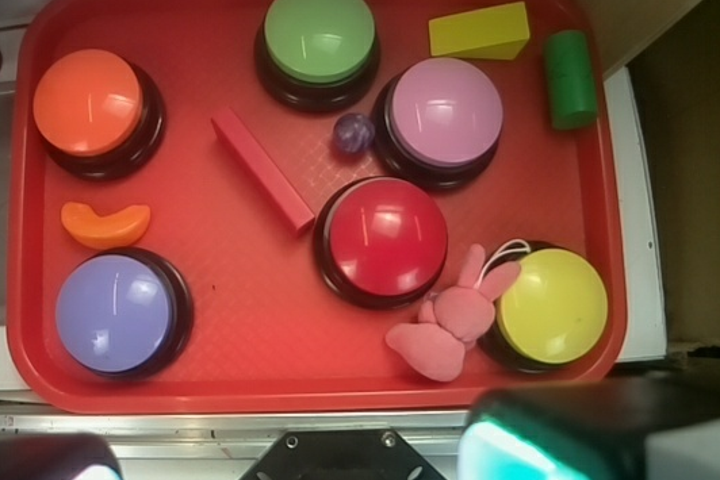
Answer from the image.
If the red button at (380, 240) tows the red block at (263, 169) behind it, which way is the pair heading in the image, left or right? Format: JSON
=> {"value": "right"}
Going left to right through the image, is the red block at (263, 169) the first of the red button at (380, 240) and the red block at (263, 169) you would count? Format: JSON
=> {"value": "yes"}
